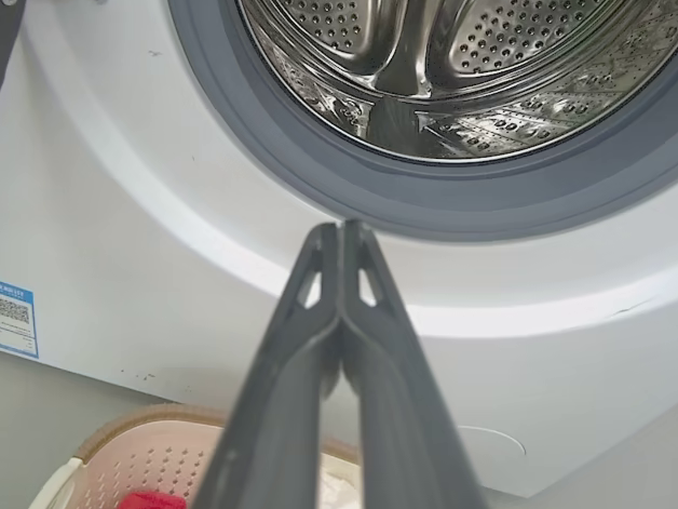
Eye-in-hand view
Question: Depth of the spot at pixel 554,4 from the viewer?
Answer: About 63.1 cm.

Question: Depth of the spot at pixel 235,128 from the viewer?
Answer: About 33.9 cm.

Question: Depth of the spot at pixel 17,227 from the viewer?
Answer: About 40.6 cm.

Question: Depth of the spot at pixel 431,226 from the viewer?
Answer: About 37.8 cm.

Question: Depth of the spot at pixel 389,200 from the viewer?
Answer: About 37.2 cm.

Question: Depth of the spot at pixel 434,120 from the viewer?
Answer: About 70.5 cm.

